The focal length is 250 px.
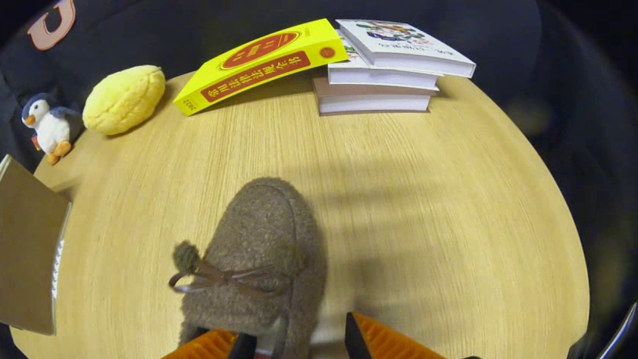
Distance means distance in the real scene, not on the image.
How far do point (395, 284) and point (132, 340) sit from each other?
278mm

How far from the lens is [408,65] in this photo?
0.28 metres

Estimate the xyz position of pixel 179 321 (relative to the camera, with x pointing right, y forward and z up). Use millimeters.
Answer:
(-131, 168, -147)

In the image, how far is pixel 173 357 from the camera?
0.07m

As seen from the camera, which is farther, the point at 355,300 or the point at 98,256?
the point at 98,256

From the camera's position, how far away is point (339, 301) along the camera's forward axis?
0.18 meters

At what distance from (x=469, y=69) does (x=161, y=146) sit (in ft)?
1.53

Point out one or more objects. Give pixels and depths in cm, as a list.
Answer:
- table (453, 224): 21.7 cm

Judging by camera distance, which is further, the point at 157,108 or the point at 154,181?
the point at 157,108

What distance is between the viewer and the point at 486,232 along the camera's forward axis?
0.21 metres

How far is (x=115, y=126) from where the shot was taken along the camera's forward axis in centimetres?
32.3

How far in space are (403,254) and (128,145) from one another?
44.9 centimetres

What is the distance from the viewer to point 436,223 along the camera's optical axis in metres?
0.22

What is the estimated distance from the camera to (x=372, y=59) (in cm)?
27.9

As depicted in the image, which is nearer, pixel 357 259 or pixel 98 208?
pixel 357 259

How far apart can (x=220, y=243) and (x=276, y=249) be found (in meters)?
0.04

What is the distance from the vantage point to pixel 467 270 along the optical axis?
0.19 metres

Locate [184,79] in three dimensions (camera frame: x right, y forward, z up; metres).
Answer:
(-0.289, 0.459, 0.274)
